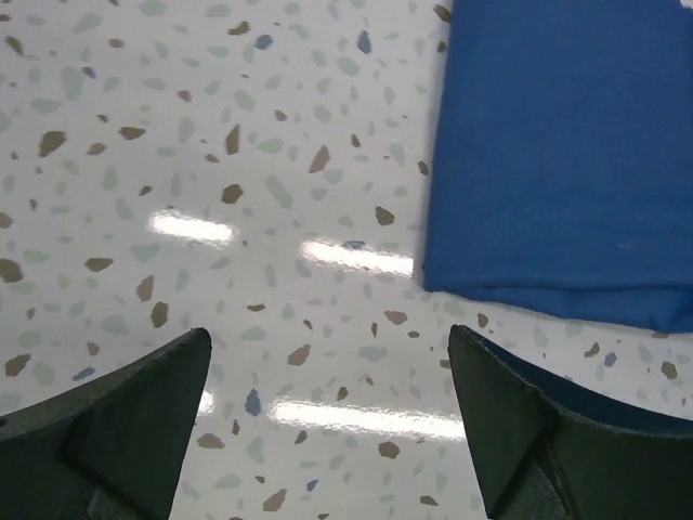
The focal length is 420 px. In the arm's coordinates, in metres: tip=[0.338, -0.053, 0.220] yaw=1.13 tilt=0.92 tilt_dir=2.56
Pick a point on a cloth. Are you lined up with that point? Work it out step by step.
Cloth: pixel (561, 208)
Going straight down, the gripper lands at: (295, 309)
Gap right in the picture: about 0.220 m
Gap up in the picture: about 0.085 m
Picture right, in the arm's axes = (cos(yaw), sin(yaw)) = (cos(1.13), sin(1.13)) = (0.427, 0.904)
Picture up, in the arm's axes = (-sin(yaw), cos(yaw)) = (-0.904, 0.427)
Move = gap right * picture right + gap up * picture up = 0.220 * (0.427, 0.904) + 0.085 * (-0.904, 0.427) = (0.017, 0.235) m
Goal = tip + move = (0.338, -0.053) + (0.017, 0.235) = (0.355, 0.182) m
Length of the move = sqrt(0.017^2 + 0.235^2) = 0.236 m
Lined up (within 0.02 m)? 0.236 >= 0.02, so no
